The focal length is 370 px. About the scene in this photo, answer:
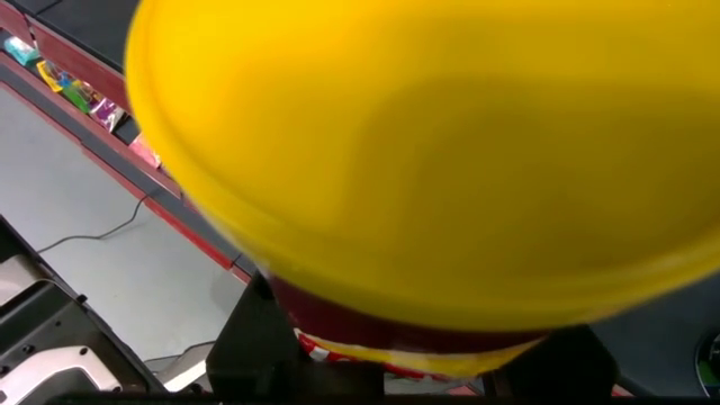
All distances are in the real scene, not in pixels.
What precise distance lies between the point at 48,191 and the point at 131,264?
0.494 m

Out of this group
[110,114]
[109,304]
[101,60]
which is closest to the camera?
[101,60]

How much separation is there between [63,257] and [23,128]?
0.648 metres

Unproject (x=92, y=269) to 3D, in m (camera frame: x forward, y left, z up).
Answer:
(1.325, 0.960, -0.230)

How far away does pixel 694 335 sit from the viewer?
247 millimetres

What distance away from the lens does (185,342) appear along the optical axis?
1201 millimetres

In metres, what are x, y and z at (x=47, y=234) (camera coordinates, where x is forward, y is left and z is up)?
(1.375, 1.165, -0.107)

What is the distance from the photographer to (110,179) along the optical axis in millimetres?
1434

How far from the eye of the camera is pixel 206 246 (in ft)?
3.994

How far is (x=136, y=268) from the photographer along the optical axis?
1.313m

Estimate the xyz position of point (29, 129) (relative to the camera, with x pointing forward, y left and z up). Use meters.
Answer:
(1.552, 1.392, 0.324)

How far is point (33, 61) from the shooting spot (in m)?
1.036

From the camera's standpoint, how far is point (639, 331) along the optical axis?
24.9 cm

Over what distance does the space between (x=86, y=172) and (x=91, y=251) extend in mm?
331

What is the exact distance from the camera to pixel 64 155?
1.489 metres

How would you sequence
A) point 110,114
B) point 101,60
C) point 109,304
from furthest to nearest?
1. point 109,304
2. point 110,114
3. point 101,60

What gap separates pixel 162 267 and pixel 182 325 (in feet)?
0.747

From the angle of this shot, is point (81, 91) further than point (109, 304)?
No

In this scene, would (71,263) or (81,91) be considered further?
(71,263)

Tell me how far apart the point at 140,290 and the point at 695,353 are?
4.745ft

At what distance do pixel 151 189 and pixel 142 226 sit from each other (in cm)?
15.2

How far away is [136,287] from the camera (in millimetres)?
1287

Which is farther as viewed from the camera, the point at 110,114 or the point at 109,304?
the point at 109,304
